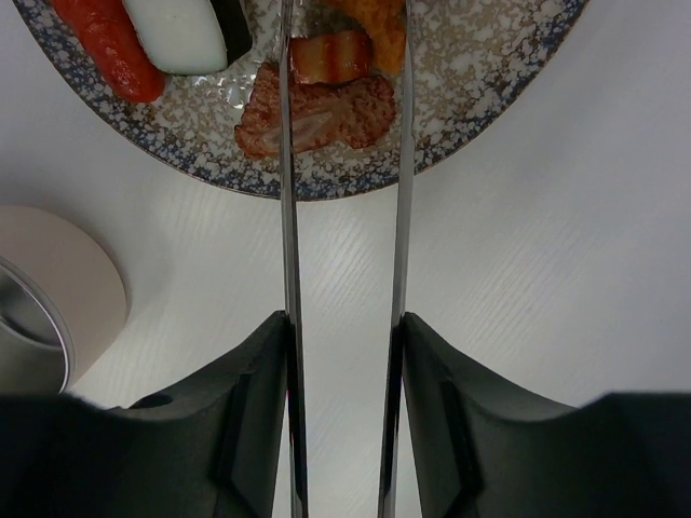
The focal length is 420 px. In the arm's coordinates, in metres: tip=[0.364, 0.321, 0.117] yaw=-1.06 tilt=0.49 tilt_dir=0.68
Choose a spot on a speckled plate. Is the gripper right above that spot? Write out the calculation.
Speckled plate: pixel (486, 76)
Spot straight below the gripper: (363, 228)
Gap right in the picture ≈ 0.058 m
Gap up in the picture ≈ 0.080 m
Picture right, in the arm's axes = (cos(yaw), sin(yaw)) = (cos(-1.06), sin(-1.06)) = (0.489, -0.872)
Picture up, in the arm's axes = (-sin(yaw), cos(yaw)) = (0.872, 0.489)
Move = gap right × picture right + gap up × picture up = 0.058 × (0.489, -0.872) + 0.080 × (0.872, 0.489) = (0.098, -0.011) m
Goal = tip + move = (0.364, 0.321) + (0.098, -0.011) = (0.462, 0.310) m
Length of the move = √(0.098² + (-0.011)²) = 0.099 m
Lined up (within 0.02 m)? 0.099 ≥ 0.02, so no
